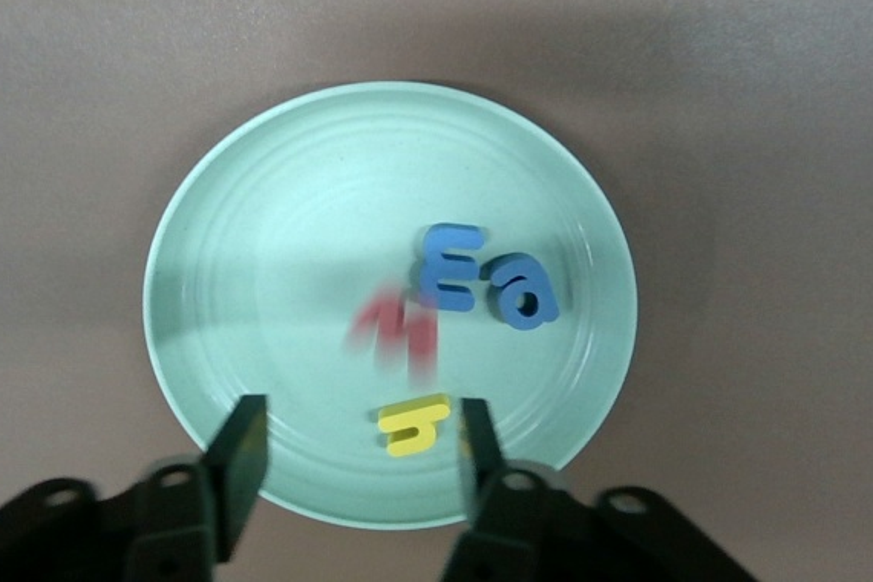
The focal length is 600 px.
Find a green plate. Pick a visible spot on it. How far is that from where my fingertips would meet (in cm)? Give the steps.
Where the fingertips would meet: at (362, 445), depth: about 16.4 cm
Green plate: at (308, 210), depth: about 24.9 cm
Ahead = object depth - fingertip depth = 24.9 - 16.4 = 8.5 cm
Right of the fingertips: about -2.8 cm
Down from the fingertips: about -6.7 cm
Total distance = sqrt(ahead^2 + right^2 + down^2) = sqrt(8.5^2 + (-2.8)^2 + (-6.7)^2) = 11.2 cm
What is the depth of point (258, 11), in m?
0.231
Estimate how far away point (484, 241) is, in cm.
25.2
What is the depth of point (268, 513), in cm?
30.3
